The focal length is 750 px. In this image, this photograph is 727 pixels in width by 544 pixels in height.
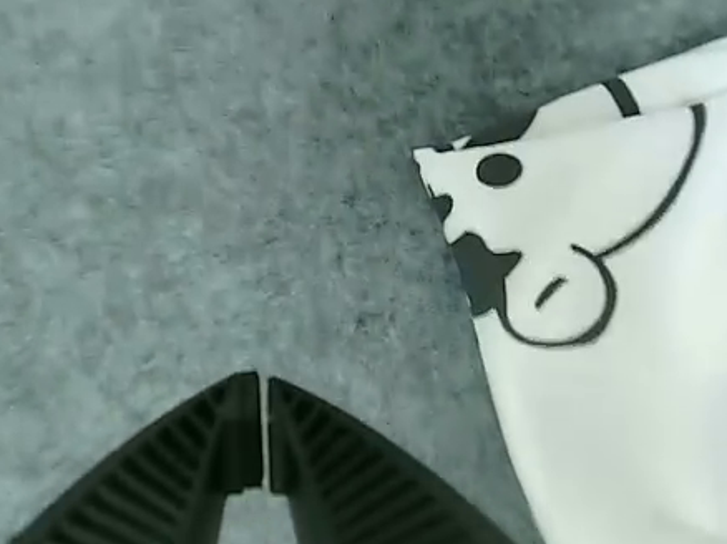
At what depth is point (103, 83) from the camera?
21.6 centimetres

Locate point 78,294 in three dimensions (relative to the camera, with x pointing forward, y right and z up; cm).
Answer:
(21.5, -8.4, -0.7)

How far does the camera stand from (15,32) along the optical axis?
21.6 centimetres

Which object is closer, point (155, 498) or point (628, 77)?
point (155, 498)

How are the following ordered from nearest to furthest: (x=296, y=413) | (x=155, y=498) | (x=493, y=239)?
(x=155, y=498), (x=296, y=413), (x=493, y=239)

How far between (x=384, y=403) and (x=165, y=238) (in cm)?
7.9

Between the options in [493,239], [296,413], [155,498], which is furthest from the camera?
[493,239]

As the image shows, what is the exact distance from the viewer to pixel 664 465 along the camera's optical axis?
0.195 m

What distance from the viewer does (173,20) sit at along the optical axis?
216 millimetres

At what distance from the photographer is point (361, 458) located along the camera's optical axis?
4.31 inches

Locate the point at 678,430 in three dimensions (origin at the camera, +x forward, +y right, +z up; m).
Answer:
(0.195, 0.078, -0.040)

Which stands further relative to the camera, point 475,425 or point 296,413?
point 475,425

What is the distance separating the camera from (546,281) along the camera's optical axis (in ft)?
0.679

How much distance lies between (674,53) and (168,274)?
15.5 cm

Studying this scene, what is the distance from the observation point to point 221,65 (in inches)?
8.48

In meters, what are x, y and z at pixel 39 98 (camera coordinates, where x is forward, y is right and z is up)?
(0.216, -0.096, 0.051)

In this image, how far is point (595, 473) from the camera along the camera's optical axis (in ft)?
0.653

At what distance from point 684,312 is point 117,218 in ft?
0.514

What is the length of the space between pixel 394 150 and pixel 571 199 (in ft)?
0.164

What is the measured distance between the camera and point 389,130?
0.706 ft

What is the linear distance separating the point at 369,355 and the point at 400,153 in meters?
0.059

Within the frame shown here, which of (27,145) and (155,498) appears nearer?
(155,498)

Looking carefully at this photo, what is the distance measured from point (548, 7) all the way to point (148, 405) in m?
0.161
